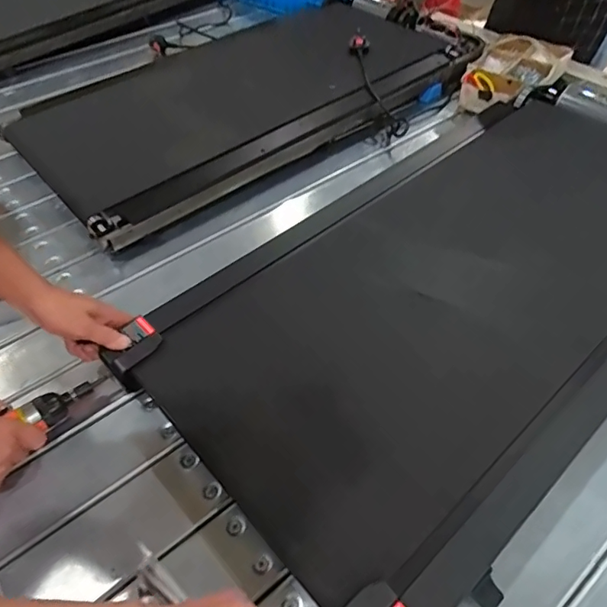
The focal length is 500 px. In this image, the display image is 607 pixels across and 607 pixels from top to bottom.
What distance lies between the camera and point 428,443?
550 mm

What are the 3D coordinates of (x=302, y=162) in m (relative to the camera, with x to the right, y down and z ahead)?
(-0.002, -0.293, 1.038)

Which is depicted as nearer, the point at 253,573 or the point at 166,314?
the point at 253,573

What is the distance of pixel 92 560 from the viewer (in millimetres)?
543

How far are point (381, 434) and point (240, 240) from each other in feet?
1.603

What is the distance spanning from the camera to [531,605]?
1.644 feet

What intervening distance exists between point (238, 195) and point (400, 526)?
0.665 m

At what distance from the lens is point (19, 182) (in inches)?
40.44

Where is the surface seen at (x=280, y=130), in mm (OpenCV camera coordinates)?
(-45, -339, 983)

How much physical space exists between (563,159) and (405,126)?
1.121 ft

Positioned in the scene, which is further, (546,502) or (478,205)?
(478,205)

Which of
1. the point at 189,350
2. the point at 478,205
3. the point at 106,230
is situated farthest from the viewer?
the point at 106,230

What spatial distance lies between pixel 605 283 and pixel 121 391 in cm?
68.2

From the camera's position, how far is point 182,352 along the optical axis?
2.135 ft

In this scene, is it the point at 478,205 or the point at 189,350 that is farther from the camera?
the point at 478,205

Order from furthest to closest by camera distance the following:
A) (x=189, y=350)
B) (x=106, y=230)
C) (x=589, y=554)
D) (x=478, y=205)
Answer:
(x=106, y=230) > (x=478, y=205) > (x=189, y=350) > (x=589, y=554)

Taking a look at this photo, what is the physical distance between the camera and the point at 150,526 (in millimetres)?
560

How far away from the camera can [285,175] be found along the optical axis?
101.1 cm

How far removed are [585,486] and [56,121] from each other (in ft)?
3.843

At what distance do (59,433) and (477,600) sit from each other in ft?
1.708

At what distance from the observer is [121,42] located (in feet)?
4.986

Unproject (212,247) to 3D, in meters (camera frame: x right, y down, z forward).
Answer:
(-0.164, -0.100, 0.899)

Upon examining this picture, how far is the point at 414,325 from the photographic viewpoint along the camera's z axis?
653mm
